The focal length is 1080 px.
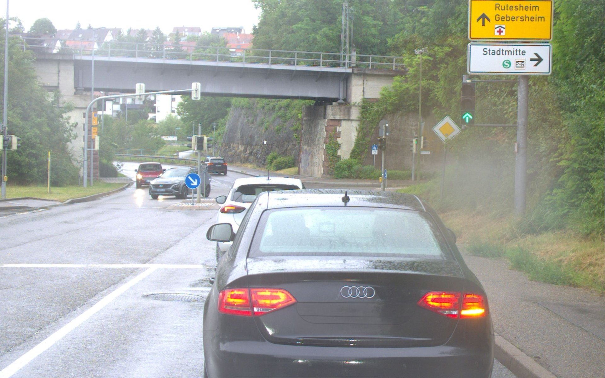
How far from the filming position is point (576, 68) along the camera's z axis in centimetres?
2377

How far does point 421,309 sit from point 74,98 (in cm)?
7214

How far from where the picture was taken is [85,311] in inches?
454

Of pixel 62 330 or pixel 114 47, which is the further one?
pixel 114 47

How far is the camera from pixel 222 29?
4017 cm

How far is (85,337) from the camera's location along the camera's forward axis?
32.1 feet

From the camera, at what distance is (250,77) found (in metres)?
79.5

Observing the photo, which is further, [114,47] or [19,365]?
[114,47]

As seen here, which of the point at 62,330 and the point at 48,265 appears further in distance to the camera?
the point at 48,265

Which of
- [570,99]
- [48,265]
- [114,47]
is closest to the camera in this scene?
[48,265]

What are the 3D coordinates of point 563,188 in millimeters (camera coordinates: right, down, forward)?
(5229, 68, 21429)

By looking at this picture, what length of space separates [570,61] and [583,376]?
673 inches

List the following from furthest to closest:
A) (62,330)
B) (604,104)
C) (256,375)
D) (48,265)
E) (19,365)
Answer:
(604,104) > (48,265) > (62,330) > (19,365) > (256,375)

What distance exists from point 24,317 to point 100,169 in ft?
218

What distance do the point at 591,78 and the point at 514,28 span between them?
3.18 metres

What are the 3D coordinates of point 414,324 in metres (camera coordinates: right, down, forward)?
(0.60, 0.73, 5.71)

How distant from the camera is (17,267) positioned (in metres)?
16.8

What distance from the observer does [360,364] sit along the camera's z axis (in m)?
5.77

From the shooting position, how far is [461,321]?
5801 mm

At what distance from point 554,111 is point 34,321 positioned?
15.1 meters

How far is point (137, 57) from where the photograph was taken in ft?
250

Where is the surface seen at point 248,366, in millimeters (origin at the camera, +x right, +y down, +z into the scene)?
(-281, 965, 5797)

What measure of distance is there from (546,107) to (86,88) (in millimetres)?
57495
